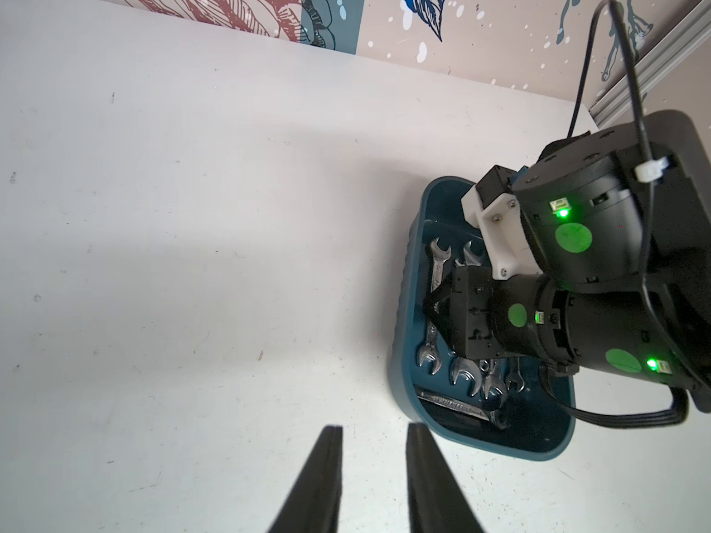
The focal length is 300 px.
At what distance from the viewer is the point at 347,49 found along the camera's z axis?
1.588ft

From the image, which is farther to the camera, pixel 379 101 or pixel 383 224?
pixel 379 101

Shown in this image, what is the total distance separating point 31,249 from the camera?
10.32 inches

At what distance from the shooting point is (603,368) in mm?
152

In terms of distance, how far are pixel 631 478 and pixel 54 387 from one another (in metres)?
0.529

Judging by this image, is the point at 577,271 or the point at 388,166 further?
the point at 388,166

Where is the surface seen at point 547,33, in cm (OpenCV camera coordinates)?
(34.5, -39.1, 51.4)

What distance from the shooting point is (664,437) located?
336 millimetres

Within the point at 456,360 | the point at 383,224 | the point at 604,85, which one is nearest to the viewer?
the point at 456,360

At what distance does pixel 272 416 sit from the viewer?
0.253 meters

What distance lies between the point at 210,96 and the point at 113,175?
0.138 m

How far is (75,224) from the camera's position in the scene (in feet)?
0.909

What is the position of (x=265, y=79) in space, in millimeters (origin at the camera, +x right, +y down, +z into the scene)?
(-116, -230, 407)

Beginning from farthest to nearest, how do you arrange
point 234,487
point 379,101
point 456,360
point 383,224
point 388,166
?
point 379,101 > point 388,166 > point 383,224 > point 456,360 > point 234,487

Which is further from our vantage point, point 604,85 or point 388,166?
point 604,85

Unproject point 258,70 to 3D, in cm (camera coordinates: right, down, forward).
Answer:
(-12.6, -24.2, 41.0)

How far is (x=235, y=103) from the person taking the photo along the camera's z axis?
37.5 centimetres

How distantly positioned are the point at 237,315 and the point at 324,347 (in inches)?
3.17

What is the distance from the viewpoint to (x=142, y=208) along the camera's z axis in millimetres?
297

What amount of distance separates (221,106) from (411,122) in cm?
25.4

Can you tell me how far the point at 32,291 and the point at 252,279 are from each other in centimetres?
15.5

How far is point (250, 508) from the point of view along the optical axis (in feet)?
0.745

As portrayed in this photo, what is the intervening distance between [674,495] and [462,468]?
26.6 centimetres
